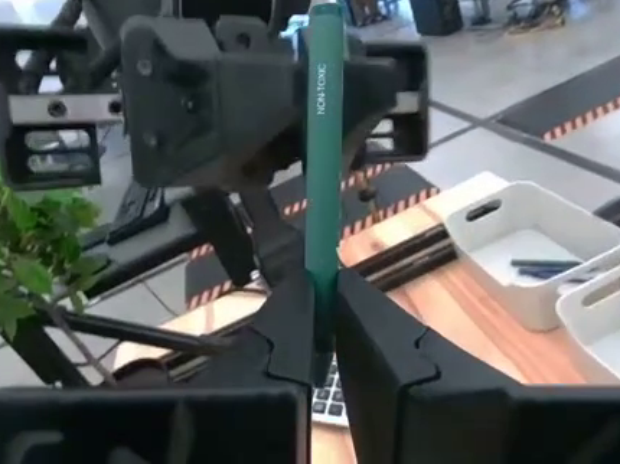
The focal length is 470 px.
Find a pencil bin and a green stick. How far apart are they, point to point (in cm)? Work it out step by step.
Pencil bin: at (522, 224), depth: about 69.7 cm
Green stick: at (326, 43), depth: about 11.1 cm
Difference across the image: about 35.0 cm
Depth difference = 69.7 - 11.1 = 58.6 cm
Distance = sqrt(difference across the image^2 + depth difference^2) = sqrt(35.0^2 + 58.6^2) = 68.3 cm
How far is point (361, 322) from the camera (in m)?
0.081
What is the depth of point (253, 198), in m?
0.639
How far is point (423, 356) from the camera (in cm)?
6.6
